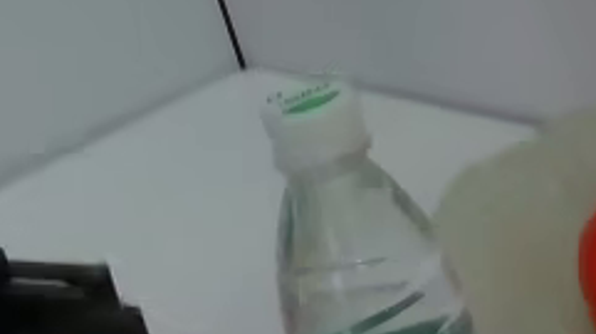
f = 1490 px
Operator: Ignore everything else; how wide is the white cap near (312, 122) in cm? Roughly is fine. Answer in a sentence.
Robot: Measured across, the white cap near (312, 122) comes to 3 centimeters.
